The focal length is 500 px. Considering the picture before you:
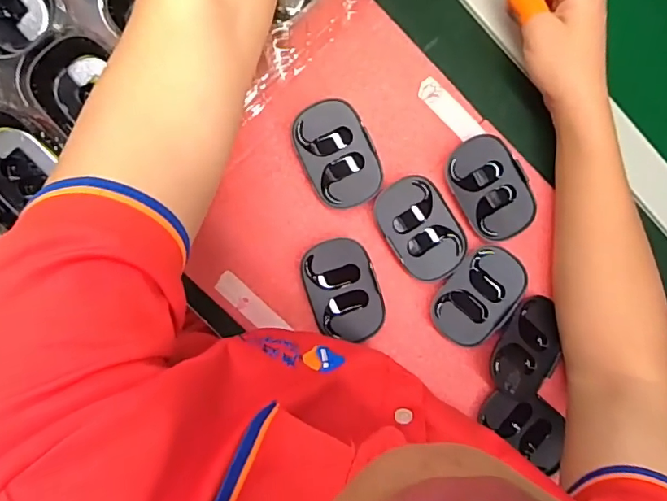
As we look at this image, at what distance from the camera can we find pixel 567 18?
368mm

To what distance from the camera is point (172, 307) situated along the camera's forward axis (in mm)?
239

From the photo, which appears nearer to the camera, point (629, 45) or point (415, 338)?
point (415, 338)

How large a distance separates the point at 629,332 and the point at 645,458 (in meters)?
0.09

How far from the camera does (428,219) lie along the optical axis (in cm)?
42.0

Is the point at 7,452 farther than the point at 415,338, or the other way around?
the point at 415,338

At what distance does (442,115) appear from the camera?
0.43m

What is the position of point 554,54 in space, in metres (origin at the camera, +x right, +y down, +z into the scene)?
(0.166, -0.147, 0.376)

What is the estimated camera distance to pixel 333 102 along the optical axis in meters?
0.41

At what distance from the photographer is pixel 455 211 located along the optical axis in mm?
421

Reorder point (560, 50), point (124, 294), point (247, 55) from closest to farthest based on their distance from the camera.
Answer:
point (124, 294)
point (247, 55)
point (560, 50)

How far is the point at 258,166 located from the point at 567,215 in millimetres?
256

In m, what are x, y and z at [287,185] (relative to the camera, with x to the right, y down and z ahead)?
(-0.039, -0.055, 0.422)

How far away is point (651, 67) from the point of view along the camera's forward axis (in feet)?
1.62

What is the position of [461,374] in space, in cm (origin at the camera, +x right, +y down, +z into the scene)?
(11.3, 10.9, 44.1)

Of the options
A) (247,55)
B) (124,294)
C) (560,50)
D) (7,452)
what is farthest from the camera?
(560,50)

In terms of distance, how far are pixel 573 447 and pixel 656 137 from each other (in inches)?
12.64

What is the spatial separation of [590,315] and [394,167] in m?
0.20

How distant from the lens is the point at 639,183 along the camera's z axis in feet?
1.49

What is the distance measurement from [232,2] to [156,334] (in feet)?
0.61

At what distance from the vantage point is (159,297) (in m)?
0.23

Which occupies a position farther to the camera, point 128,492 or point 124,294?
point 124,294

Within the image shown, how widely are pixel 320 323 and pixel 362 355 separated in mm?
76
